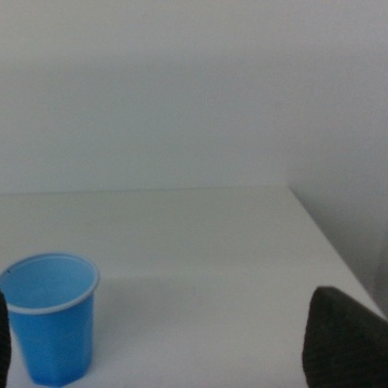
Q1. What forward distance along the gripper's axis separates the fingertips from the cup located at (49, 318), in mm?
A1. 163 mm

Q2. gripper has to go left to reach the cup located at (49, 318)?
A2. Yes

